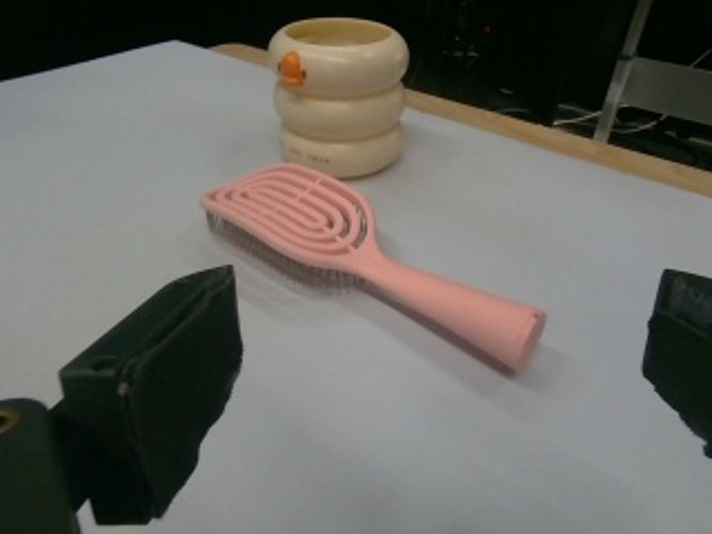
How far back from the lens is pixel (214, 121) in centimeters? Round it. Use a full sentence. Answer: The range from the camera to pixel (214, 121) is 47 cm.
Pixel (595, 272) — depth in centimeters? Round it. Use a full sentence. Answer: From the lens, pixel (595, 272) is about 29 cm away.
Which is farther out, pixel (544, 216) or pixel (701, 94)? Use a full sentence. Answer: Between pixel (544, 216) and pixel (701, 94), the more distant from the lens is pixel (701, 94).
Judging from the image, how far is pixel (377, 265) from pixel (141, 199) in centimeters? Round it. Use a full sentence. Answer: The distance separating pixel (377, 265) and pixel (141, 199) is roughly 20 cm.
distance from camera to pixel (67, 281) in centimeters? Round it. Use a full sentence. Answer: Pixel (67, 281) has a depth from the camera of 29 cm.
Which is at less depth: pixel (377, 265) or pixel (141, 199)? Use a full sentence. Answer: Looking at pixel (377, 265) and pixel (141, 199), what sits nearer the lens is pixel (377, 265).
